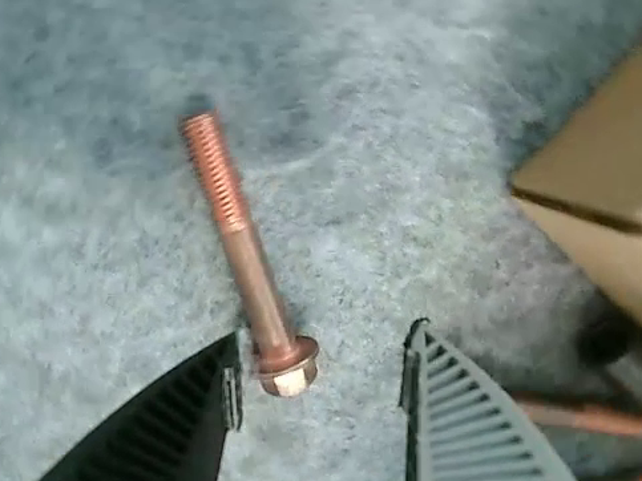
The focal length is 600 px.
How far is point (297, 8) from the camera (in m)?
0.151
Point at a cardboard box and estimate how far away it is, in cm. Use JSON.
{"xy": [594, 189], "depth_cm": 14.3}
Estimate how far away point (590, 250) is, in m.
0.157
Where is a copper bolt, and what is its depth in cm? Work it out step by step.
Location: (285, 355)
Edge pixels: (208, 108), (298, 394)
Span in the image = √((298 − 208)² + (394 − 108)²) = 300 px
Physical span ≈ 8.2 cm
Depth = focal length × physical span / span in the image = 600 × 8.2 / 300 = 16.4 cm
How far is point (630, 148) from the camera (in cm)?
14.3
